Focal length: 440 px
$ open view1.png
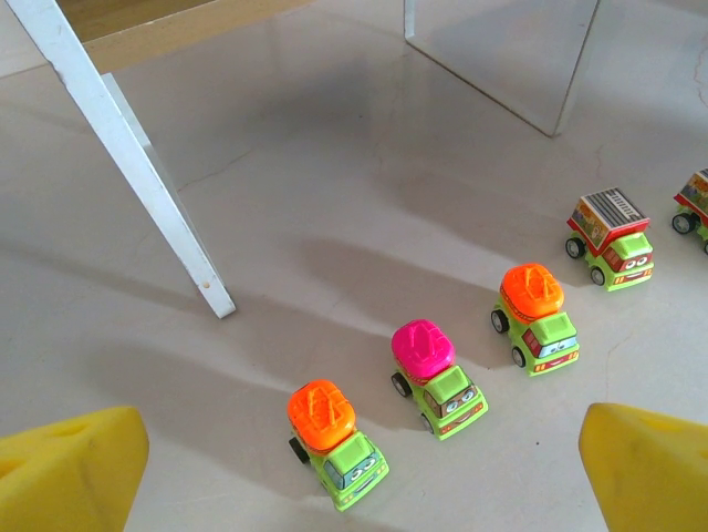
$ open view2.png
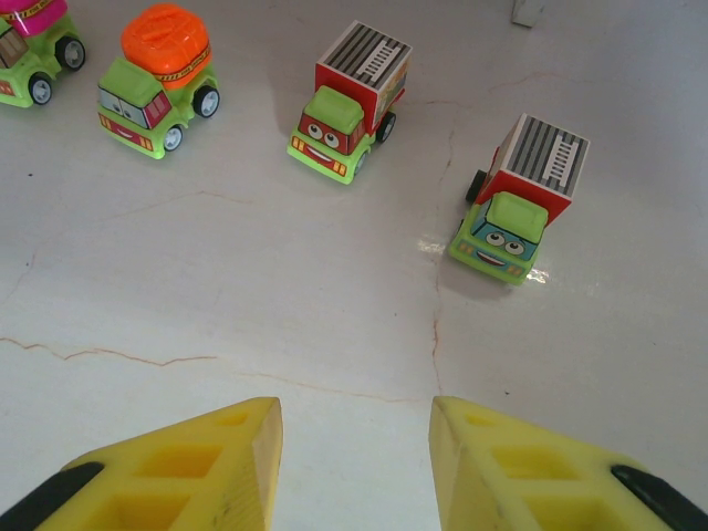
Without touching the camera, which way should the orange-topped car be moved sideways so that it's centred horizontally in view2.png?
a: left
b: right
b

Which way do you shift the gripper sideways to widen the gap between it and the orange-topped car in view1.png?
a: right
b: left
b

